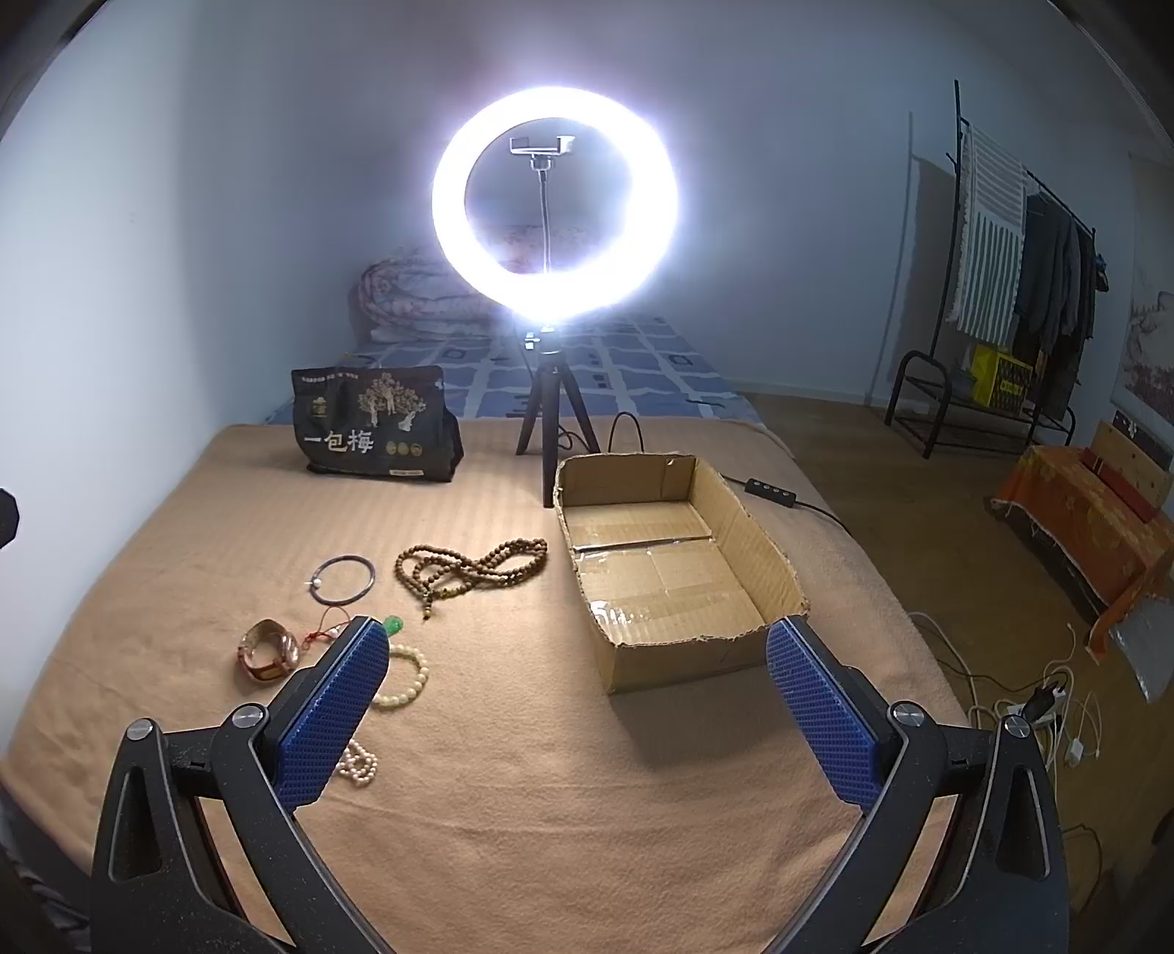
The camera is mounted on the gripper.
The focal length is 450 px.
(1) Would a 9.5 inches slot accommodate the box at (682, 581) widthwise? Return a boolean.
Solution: true
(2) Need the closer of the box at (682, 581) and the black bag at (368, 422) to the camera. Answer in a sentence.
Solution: The closer one is the box.
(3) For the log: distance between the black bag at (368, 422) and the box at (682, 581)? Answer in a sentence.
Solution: I'd say 16.6 inches.
